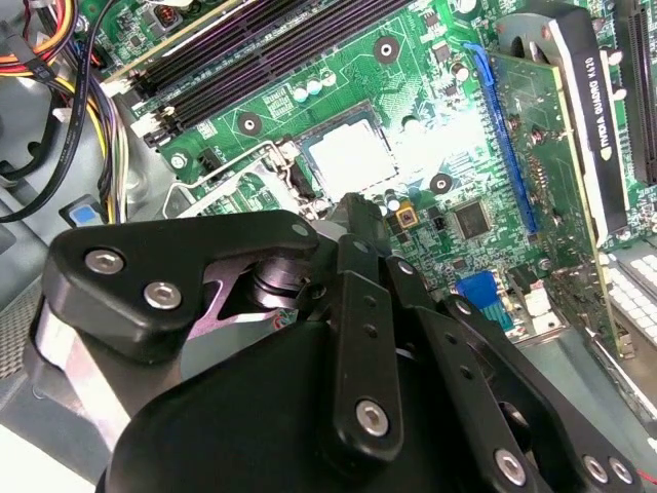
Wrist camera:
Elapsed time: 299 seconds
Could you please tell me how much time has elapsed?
299 seconds

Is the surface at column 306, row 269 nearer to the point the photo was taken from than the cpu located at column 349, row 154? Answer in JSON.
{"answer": true}

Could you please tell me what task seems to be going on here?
A robotic gripper appears to be working on the inside of a computer.

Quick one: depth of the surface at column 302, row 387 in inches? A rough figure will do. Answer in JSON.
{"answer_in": 3}

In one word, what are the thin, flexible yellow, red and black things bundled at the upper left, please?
Wires

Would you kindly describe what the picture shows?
A black multi-fingered robotic gripper is held over a green circuit board inside an open computer case, with memory slots, a graphics card and coloured cables around it.

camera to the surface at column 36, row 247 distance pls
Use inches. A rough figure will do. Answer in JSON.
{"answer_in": 10}

